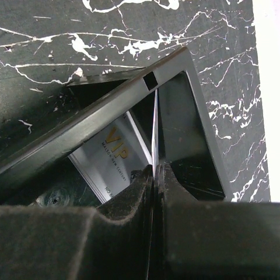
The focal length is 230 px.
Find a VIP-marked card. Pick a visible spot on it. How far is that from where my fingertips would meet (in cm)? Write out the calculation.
Where the fingertips would meet: at (155, 168), depth ≈ 14.9 cm
VIP-marked card: at (113, 157), depth ≈ 17.4 cm
Ahead = object depth - fingertip depth = 17.4 - 14.9 = 2.5 cm
Right of the fingertips ≈ -3.4 cm
Down from the fingertips ≈ -0.5 cm
Distance = √(ahead² + right² + down²) = √(2.5² + (-3.4)² + (-0.5)²) = 4.2 cm
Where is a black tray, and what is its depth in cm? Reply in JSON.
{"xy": [127, 99], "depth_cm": 9.7}
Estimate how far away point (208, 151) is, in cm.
15.1
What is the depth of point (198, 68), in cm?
25.5
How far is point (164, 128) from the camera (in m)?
0.167
